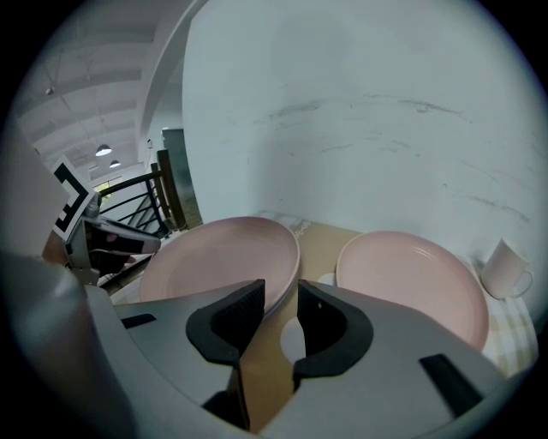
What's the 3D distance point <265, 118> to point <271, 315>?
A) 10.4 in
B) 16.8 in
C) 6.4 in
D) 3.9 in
B

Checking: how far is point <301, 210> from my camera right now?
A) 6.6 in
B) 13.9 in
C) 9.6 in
B

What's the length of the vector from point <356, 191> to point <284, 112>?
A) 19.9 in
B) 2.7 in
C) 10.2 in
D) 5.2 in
C

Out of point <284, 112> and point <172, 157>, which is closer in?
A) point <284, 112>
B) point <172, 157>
A

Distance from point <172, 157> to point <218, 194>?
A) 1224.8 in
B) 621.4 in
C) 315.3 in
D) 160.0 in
D

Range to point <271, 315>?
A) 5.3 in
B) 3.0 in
A

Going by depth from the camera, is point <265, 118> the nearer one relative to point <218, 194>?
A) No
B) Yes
B

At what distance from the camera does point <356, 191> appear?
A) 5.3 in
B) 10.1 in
B

